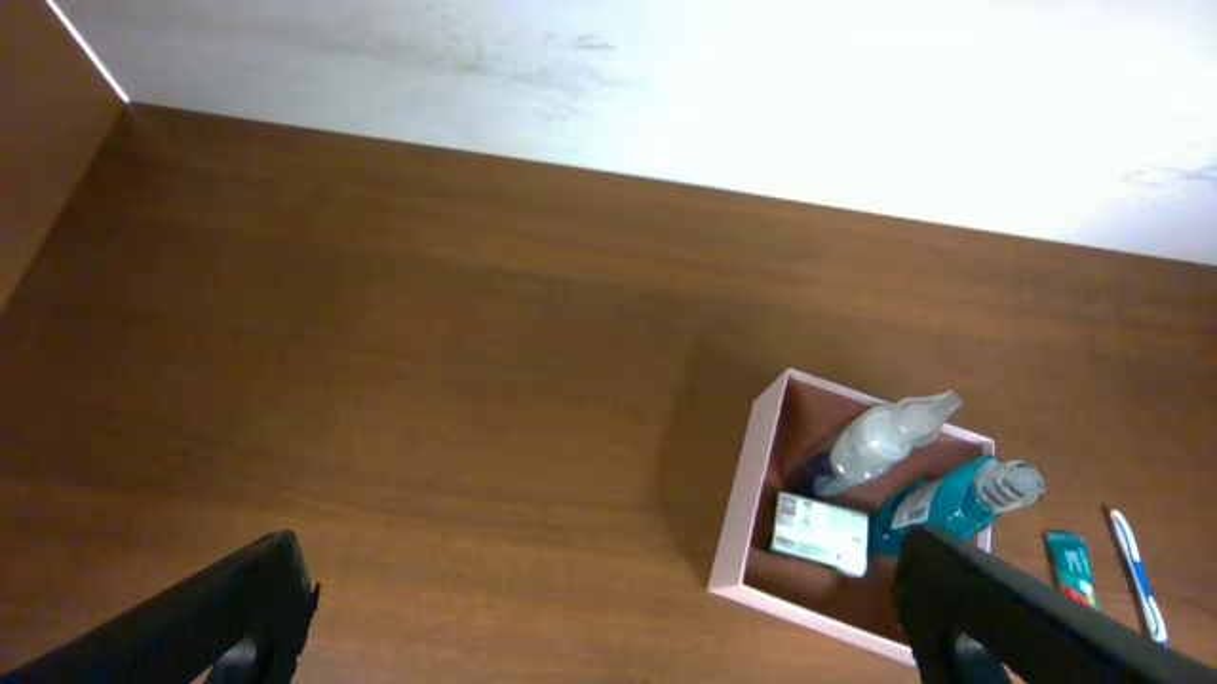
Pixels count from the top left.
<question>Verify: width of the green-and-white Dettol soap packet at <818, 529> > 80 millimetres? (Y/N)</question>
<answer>N</answer>
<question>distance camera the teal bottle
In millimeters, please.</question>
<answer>475 millimetres</answer>
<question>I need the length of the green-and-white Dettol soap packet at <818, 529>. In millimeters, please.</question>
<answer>82 millimetres</answer>
